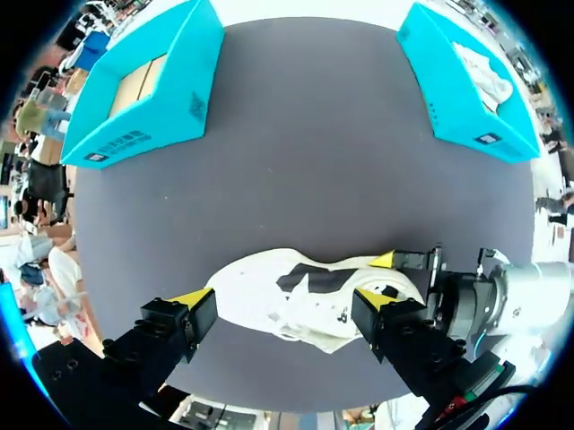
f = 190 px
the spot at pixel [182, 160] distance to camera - 11.1 inches
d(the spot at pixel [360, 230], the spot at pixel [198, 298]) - 9.4 inches
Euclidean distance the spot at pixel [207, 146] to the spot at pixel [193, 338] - 11.2 inches
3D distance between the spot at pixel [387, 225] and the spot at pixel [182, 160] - 13.8 inches
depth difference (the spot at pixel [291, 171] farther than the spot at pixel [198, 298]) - 7.2 inches
